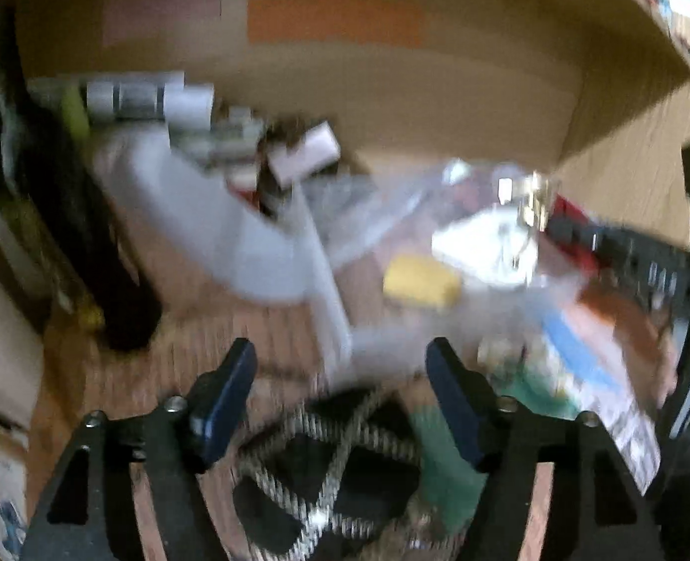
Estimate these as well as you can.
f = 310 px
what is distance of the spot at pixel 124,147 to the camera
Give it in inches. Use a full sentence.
The estimated depth of the spot at pixel 124,147 from the camera is 6.6 in.

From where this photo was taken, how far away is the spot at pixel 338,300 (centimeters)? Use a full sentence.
The camera is separated from the spot at pixel 338,300 by 16.3 cm.

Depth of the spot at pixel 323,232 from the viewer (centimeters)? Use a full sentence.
The depth of the spot at pixel 323,232 is 31.7 cm.

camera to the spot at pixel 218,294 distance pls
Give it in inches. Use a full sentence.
Looking through the camera, the spot at pixel 218,294 is about 8.7 in away.

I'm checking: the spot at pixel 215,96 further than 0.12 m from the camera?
yep

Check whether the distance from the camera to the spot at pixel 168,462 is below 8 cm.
yep

